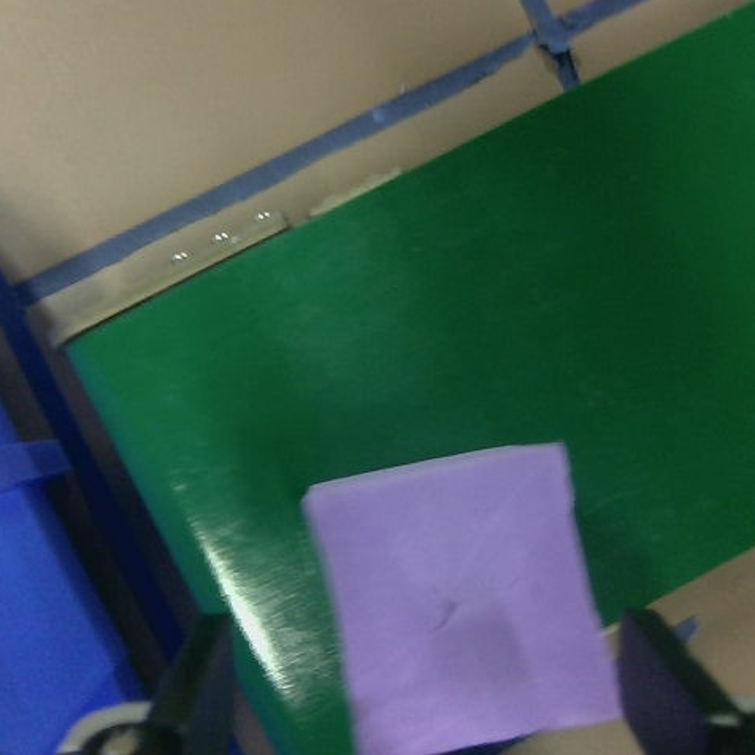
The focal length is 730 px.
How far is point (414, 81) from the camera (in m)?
0.293
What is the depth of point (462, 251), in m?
0.220
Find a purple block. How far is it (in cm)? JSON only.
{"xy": [465, 606], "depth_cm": 21.6}
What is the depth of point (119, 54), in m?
0.291
